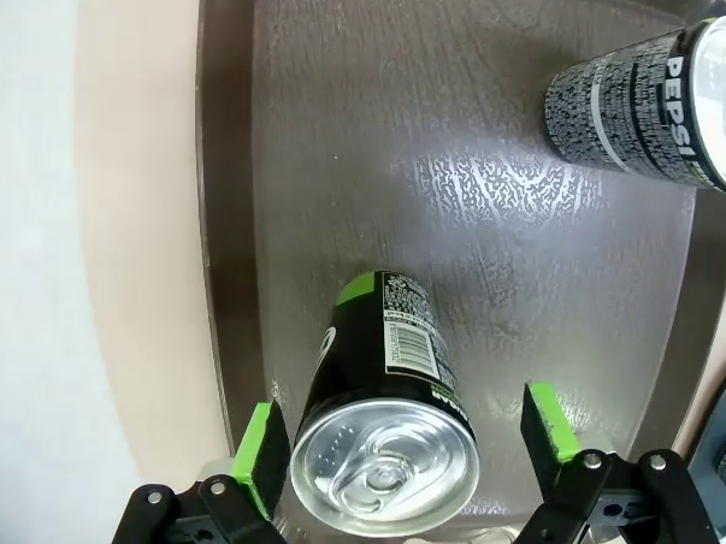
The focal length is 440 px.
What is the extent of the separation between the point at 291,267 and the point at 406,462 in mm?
131

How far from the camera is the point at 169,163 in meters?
0.20

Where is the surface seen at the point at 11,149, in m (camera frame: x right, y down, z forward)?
(-0.219, -0.076, 0.201)

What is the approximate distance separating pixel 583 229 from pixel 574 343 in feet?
0.22

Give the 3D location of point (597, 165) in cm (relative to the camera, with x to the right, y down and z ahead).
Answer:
(10.3, -4.7, 17.0)

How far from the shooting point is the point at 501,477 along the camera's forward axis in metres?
0.26

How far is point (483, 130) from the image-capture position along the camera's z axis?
19.6 cm

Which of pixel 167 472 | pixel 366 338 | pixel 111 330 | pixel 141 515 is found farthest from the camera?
pixel 167 472

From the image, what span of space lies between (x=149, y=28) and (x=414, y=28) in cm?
13.5

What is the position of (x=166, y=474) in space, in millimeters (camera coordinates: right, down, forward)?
(-143, 147, 272)

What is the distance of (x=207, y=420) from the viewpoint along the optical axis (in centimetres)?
25.2

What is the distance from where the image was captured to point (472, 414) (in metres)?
0.24

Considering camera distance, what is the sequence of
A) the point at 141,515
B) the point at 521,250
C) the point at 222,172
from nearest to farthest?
the point at 141,515 → the point at 222,172 → the point at 521,250

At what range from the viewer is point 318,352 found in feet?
0.76

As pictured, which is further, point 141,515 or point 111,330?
point 111,330

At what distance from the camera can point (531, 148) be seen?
0.20 m

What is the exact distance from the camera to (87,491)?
0.950 ft

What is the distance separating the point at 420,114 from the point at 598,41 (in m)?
0.10

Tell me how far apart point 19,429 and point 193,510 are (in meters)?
0.32

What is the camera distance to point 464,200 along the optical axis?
0.678 ft

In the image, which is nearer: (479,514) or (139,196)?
(139,196)

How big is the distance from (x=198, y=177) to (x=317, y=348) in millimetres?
108
